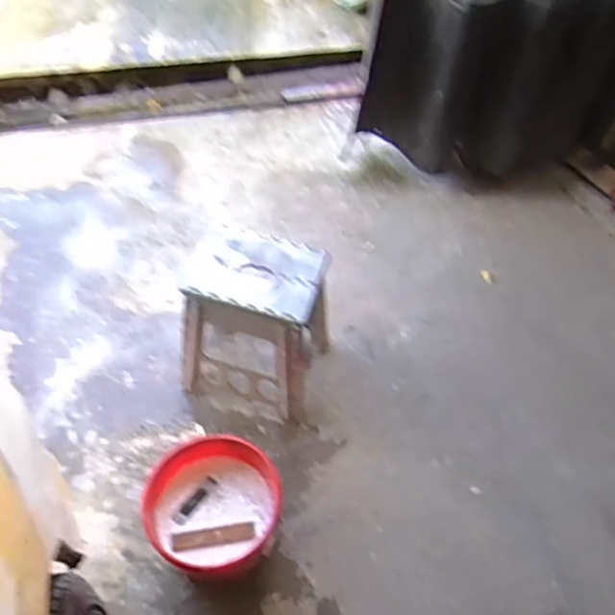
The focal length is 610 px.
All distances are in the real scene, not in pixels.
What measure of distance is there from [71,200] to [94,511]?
1067 mm

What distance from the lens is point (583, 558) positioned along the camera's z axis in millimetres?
1473

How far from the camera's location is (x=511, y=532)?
1.471m

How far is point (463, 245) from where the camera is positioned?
2.067m

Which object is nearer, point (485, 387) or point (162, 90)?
point (485, 387)

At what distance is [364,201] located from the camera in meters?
2.095

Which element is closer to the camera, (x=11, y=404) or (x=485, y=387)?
(x=11, y=404)

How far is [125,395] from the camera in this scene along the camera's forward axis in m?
1.608

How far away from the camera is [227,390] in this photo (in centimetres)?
158.5

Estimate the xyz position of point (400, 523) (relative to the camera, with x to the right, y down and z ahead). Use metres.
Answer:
(0.219, 0.510, 1.431)

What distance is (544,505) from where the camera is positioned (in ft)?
5.097

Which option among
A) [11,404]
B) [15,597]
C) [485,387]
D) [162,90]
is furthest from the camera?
[162,90]

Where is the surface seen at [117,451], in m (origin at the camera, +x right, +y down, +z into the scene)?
(-0.471, 0.357, 1.503)

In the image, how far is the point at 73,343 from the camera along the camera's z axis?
64.92 inches

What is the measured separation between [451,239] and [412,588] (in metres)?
1.070

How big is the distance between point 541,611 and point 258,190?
1.496 m

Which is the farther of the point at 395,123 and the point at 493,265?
the point at 395,123

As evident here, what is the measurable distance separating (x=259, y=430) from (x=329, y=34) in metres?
1.835

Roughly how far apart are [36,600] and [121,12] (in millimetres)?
2523

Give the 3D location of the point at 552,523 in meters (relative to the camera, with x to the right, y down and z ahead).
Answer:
(0.619, 0.546, 1.531)

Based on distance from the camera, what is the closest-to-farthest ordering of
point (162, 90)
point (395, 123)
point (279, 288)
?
point (279, 288) < point (395, 123) < point (162, 90)

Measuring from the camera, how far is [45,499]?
983 mm

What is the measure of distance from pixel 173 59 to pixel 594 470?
7.080ft
